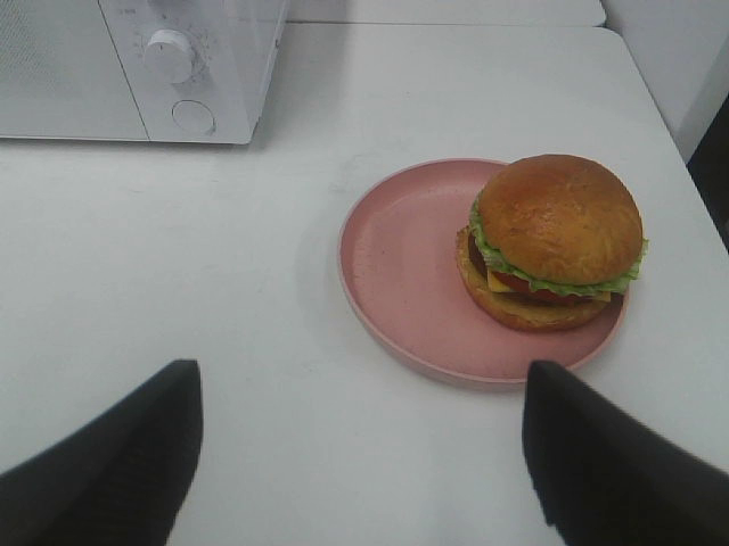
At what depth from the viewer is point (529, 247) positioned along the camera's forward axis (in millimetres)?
355

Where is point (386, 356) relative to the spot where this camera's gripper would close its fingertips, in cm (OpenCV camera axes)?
(1.5, 4.3, 28.1)

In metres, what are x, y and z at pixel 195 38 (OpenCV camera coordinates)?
(-0.130, -0.164, 0.439)

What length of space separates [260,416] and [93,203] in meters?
0.256

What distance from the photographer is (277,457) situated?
360mm

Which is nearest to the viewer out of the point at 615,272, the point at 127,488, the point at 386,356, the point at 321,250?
the point at 127,488

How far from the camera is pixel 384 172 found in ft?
1.711

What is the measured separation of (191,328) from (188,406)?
0.328m

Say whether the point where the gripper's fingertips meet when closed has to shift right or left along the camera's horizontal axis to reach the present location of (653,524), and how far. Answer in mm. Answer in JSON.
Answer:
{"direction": "right", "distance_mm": 37}

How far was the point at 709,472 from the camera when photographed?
3.07 inches

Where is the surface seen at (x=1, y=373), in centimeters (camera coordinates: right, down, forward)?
(-24.9, 8.4, 39.4)

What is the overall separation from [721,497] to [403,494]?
11.70 inches

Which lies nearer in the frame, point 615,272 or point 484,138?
point 615,272

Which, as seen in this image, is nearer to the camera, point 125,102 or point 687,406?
point 687,406

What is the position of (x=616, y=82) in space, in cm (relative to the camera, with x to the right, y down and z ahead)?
(26.8, -18.0, 61.2)

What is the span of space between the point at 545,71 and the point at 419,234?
28.6 centimetres

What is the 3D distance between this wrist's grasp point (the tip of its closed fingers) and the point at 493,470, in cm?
26.6

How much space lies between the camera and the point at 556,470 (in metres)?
0.104

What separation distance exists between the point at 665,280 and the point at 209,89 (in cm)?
39.7

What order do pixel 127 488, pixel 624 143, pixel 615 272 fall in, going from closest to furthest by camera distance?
1. pixel 127 488
2. pixel 615 272
3. pixel 624 143

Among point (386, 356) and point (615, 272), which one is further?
point (386, 356)

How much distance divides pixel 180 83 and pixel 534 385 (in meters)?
0.435

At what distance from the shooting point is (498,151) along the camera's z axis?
1.771 feet

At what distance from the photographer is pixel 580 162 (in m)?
0.371

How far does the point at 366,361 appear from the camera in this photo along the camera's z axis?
0.400 m

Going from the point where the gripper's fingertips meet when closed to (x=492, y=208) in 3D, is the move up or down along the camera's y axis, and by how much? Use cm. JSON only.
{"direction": "up", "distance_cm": 6.0}

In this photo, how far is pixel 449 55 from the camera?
2.110 feet
